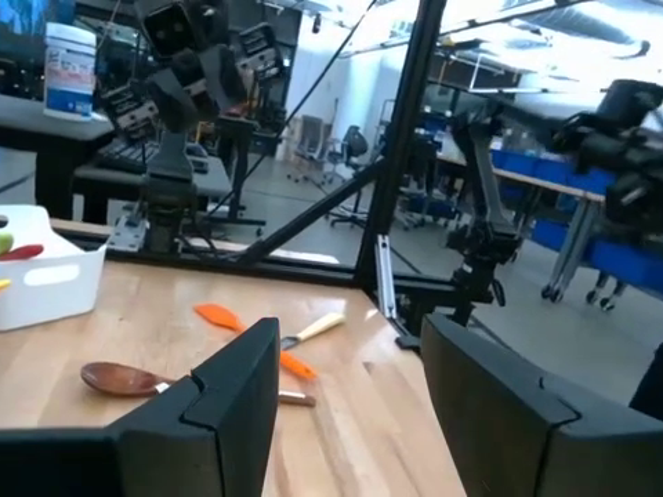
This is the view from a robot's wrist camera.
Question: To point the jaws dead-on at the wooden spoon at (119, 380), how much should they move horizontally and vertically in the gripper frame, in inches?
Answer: Left 7.3 in and down 7.7 in.

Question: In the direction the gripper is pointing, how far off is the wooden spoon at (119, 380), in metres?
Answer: 0.250 m.

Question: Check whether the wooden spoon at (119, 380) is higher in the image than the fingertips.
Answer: No.

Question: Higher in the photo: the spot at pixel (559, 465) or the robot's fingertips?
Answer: The robot's fingertips.

